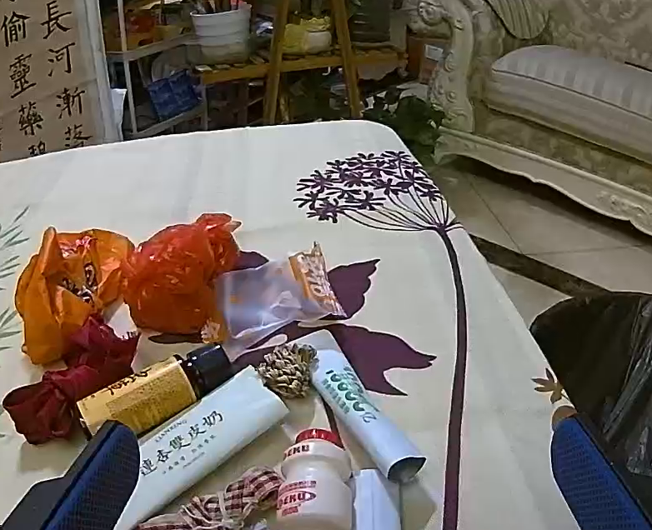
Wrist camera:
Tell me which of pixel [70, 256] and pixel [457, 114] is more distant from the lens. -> Pixel [457, 114].
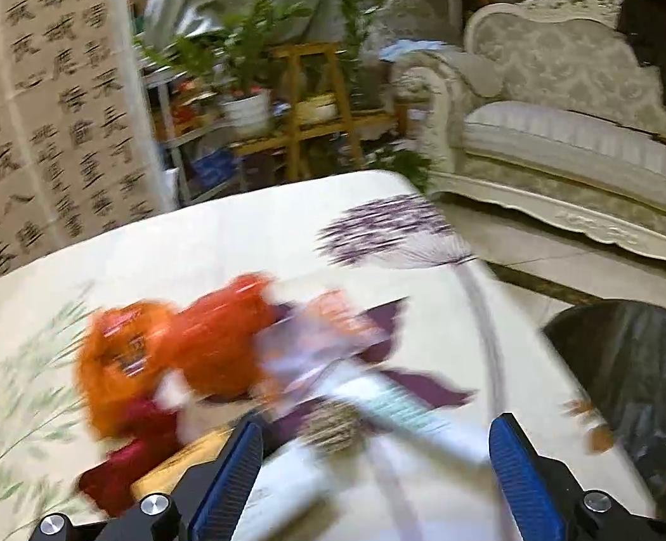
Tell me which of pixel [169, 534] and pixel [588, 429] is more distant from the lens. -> Pixel [588, 429].
